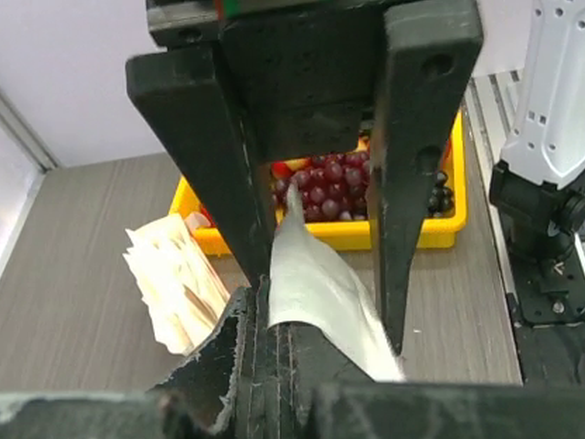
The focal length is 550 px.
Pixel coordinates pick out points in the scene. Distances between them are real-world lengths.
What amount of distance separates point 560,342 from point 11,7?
2.659 ft

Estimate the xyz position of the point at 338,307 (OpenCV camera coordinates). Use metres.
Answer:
(0.012, 0.024, 0.148)

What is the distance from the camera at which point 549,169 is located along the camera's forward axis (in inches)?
19.05

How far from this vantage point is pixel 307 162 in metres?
0.690

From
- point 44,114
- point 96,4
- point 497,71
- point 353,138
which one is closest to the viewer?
point 353,138

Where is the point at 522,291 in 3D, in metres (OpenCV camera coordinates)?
(0.246, 0.078, 0.593)

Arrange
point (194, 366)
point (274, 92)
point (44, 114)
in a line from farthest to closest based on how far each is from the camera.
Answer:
1. point (44, 114)
2. point (274, 92)
3. point (194, 366)

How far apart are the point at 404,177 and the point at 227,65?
0.059 metres

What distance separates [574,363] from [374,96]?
0.485 m

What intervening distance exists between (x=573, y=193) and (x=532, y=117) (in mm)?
91

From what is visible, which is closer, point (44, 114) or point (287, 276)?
point (287, 276)

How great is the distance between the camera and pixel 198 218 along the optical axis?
64.8cm

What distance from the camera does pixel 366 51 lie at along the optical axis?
0.148 meters

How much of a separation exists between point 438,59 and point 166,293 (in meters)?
0.473

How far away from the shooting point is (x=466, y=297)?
613 millimetres

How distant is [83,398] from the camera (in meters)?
0.034

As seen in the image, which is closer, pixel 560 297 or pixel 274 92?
pixel 274 92

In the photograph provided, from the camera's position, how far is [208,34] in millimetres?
136

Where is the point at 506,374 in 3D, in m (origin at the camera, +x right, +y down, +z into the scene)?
(0.214, 0.155, 0.548)

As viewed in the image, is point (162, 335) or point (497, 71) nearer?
point (162, 335)

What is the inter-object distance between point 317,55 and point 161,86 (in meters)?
0.043

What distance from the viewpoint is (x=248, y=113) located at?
0.171m

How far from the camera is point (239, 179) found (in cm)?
15.9
